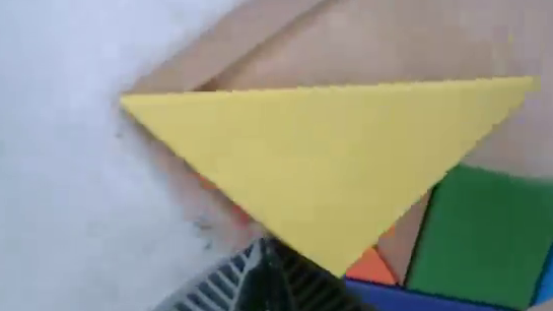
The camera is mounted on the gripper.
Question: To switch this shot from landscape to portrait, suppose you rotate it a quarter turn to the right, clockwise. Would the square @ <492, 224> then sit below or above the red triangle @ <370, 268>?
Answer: below

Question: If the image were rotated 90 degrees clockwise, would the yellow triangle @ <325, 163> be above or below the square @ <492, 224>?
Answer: above

